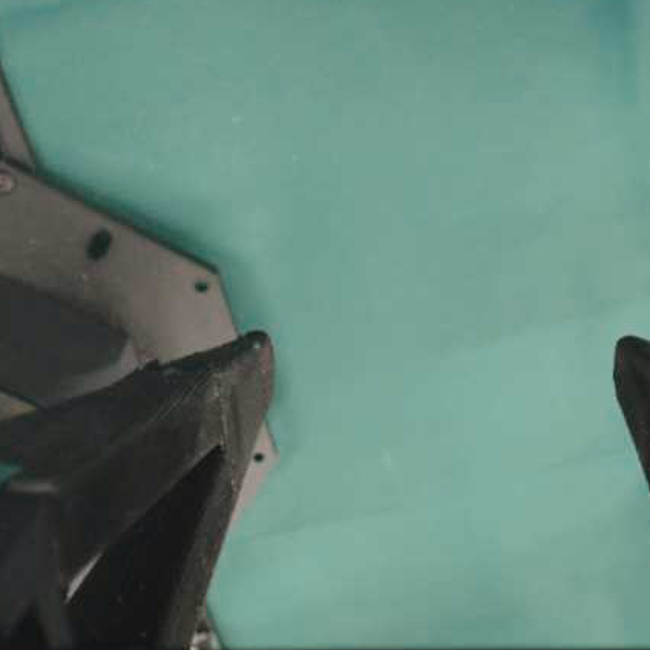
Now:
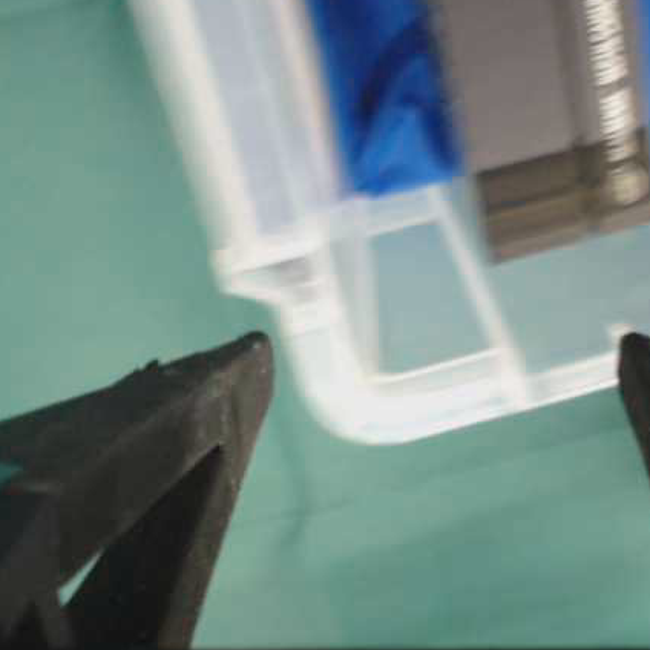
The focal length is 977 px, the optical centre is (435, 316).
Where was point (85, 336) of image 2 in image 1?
[522, 236]
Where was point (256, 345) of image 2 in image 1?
on the gripper
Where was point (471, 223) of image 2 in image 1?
out of view
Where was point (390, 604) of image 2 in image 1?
out of view
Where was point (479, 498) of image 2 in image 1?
out of view
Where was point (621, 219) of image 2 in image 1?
out of view
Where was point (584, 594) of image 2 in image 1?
out of view
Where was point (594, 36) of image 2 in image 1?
out of view
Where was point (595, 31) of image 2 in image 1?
out of view
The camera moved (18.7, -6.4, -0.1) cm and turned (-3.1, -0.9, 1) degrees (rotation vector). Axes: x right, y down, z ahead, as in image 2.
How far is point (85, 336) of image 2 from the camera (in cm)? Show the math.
Same point in image 1: (522, 236)
Lens distortion: small
With the camera's turn undone = (522, 236) rotated by (3.1, 0.9, -1) degrees = (536, 181)
Disparity in x = 536 − 85 = 451 px
Pixels from centre = 536 − 435 = 101 px
Depth = (focal length × move right − pixels from centre × move ahead) / disparity = (977 × 18.7 − 101 × (-0.1)) / 451 = (18269.9 − (-10.1)) / 451 = 18280 / 451 = 40.5 cm
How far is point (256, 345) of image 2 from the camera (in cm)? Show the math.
Same point in image 1: it moves with the camera, so can't triangulate
Depth by eye ≈ 15.6 cm
